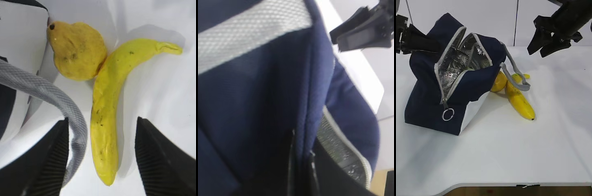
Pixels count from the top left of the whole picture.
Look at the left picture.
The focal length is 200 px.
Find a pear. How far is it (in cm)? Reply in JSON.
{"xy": [78, 50], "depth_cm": 22.9}
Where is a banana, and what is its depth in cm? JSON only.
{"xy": [108, 114], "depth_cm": 24.1}
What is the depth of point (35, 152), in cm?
8.1
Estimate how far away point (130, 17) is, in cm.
26.8
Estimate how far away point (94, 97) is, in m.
0.249
